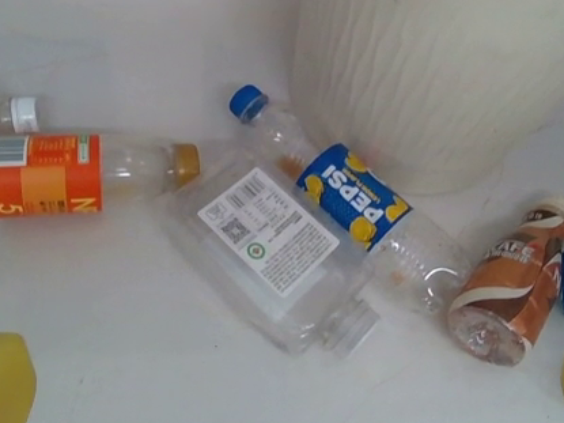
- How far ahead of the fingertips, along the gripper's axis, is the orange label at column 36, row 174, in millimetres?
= 253
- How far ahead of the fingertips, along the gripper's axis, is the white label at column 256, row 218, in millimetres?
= 256
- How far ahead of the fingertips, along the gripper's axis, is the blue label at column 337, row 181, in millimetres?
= 284
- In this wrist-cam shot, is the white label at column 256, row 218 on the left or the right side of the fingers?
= left
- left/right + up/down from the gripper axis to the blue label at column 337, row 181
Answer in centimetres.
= 3.3 right and 11.6 down
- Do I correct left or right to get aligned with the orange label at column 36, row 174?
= left
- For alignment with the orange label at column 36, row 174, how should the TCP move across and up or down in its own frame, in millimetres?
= 177 left and 95 down
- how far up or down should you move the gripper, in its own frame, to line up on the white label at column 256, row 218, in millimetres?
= 130 down
